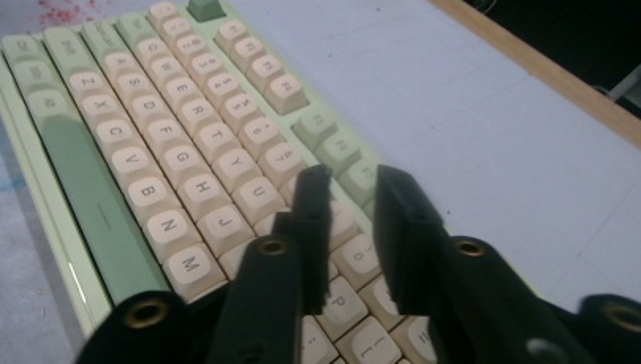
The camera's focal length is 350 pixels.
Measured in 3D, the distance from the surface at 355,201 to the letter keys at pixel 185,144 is 3.2 inches.
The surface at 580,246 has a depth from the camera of 8.2 inches.
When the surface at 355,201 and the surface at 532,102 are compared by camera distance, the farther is the surface at 532,102.
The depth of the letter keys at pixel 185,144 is 6.3 inches.
